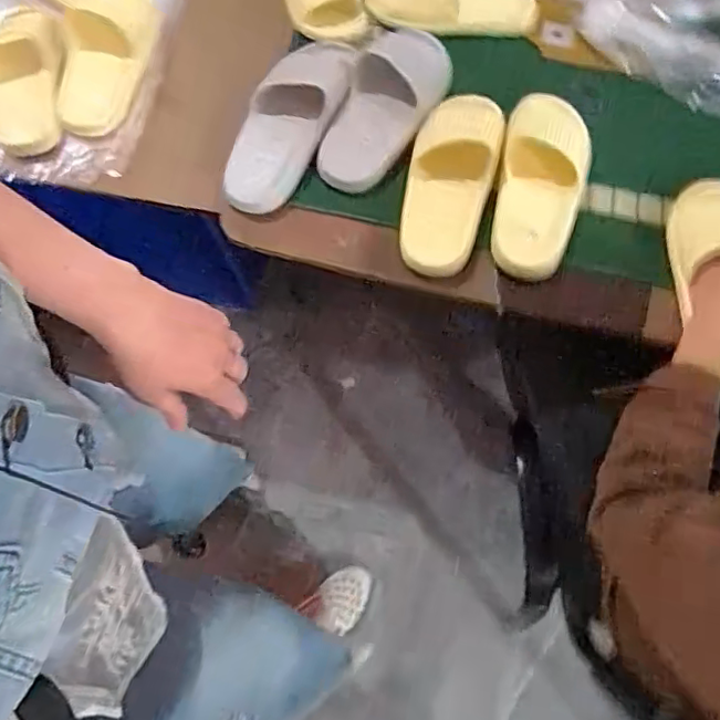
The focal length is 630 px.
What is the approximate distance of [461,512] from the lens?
1294 mm

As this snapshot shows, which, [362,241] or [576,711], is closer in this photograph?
[362,241]

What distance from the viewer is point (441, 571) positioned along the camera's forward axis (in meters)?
1.271

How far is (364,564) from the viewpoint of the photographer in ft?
4.299

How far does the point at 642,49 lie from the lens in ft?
2.587

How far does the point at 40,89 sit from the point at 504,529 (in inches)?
41.97

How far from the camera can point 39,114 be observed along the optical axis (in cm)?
83.1

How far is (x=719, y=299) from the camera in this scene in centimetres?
66.8

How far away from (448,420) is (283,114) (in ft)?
2.537

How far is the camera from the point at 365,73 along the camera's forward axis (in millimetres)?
780

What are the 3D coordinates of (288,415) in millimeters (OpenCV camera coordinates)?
(-147, 105, 1423)

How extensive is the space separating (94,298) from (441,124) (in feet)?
1.580

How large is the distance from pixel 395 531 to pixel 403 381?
0.984 ft

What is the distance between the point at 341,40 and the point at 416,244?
32.4 cm

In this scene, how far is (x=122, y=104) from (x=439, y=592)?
99.8cm

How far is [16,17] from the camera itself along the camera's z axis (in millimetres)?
857

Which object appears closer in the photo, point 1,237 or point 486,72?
point 1,237

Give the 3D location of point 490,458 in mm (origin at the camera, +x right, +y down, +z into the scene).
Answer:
(271, 187, 1301)

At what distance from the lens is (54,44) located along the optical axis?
0.834 metres

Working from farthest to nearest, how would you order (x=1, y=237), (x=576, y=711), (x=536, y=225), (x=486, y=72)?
(x=576, y=711)
(x=486, y=72)
(x=536, y=225)
(x=1, y=237)

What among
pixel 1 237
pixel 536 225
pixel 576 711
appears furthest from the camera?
pixel 576 711

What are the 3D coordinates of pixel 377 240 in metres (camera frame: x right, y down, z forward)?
(0.024, -0.150, 0.753)

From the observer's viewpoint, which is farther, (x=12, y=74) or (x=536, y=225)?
(x=12, y=74)
